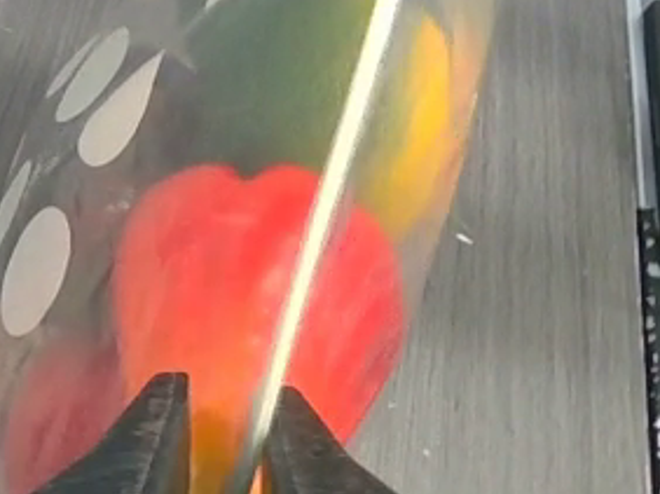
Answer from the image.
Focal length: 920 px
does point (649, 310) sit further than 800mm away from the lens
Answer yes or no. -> No.
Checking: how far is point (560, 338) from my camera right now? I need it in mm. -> Its depth is about 435mm.
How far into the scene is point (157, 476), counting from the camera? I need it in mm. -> Looks like 100mm.
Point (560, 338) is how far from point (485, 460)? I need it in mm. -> Close to 78mm.
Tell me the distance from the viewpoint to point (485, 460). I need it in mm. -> Point (485, 460) sits about 387mm away.
